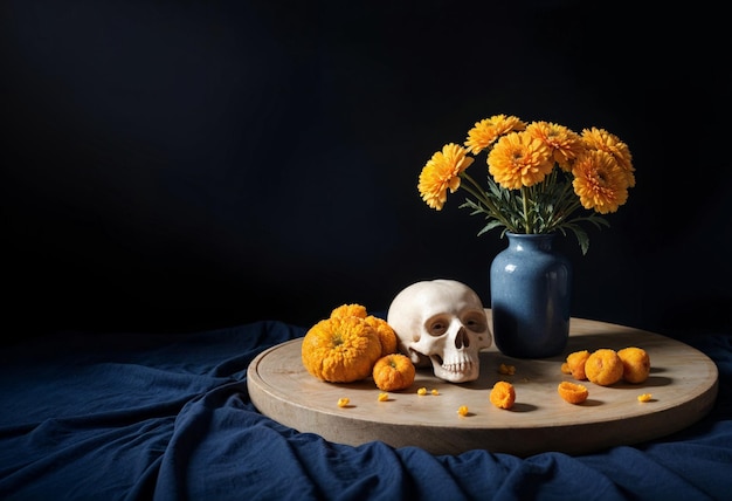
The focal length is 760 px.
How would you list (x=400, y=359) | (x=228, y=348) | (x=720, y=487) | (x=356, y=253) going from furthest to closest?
(x=356, y=253) > (x=228, y=348) > (x=400, y=359) > (x=720, y=487)

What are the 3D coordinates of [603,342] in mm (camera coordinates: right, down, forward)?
(736, 284, 2355)

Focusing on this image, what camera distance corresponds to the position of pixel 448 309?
6.59ft

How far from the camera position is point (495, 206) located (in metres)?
2.22

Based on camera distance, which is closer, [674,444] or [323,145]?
[674,444]

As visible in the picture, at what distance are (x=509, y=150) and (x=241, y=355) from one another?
1.18m

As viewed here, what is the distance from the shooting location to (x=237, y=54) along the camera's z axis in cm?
319

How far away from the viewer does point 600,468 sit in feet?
5.52

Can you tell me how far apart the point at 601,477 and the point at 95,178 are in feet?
7.97

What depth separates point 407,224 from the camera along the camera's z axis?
131 inches

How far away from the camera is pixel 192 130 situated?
3.24m

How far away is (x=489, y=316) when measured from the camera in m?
2.65

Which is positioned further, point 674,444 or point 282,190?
point 282,190

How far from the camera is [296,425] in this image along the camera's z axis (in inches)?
75.6

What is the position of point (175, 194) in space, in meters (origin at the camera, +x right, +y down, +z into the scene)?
(-0.82, -0.24, 3.27)

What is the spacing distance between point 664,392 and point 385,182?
167cm

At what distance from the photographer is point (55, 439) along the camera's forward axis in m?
1.99

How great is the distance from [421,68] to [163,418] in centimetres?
183

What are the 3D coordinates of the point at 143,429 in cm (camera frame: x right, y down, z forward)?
(-60, 48, 204)

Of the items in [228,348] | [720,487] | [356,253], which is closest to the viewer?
[720,487]

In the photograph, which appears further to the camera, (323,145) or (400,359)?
(323,145)

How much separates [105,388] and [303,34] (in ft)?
5.38

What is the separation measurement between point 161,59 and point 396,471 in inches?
86.1
